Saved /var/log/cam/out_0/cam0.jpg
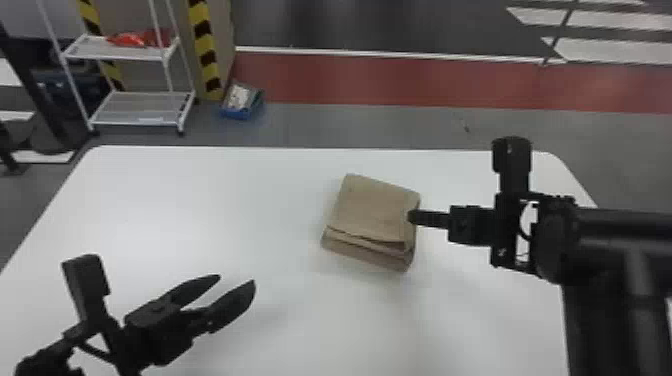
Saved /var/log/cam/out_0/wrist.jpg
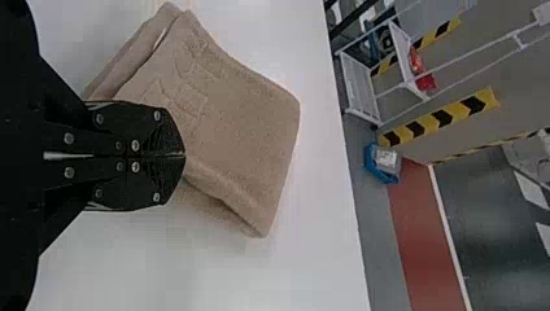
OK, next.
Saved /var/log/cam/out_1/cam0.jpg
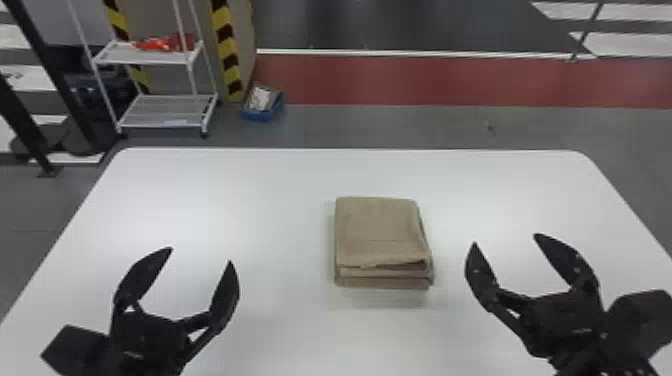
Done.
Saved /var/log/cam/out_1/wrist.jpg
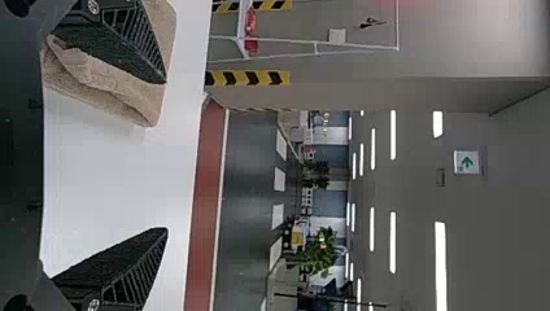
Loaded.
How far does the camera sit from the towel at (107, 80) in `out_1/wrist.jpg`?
about 31.8 cm
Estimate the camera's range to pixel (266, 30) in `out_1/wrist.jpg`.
about 236.0 cm
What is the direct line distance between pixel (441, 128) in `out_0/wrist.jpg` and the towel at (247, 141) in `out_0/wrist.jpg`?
about 211.8 cm
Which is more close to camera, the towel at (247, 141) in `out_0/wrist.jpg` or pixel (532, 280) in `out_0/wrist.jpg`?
the towel at (247, 141) in `out_0/wrist.jpg`
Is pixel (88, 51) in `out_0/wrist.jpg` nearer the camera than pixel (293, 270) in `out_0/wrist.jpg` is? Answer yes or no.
yes
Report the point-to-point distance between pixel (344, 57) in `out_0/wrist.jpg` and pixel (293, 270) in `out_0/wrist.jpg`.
about 217.7 cm
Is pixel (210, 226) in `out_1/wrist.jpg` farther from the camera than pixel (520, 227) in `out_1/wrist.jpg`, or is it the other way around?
pixel (210, 226) in `out_1/wrist.jpg`
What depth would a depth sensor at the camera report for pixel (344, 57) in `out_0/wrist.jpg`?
about 223.8 cm
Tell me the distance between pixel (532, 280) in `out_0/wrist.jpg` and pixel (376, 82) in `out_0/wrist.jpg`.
about 359.7 cm
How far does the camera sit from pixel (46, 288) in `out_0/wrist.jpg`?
about 18.9 cm
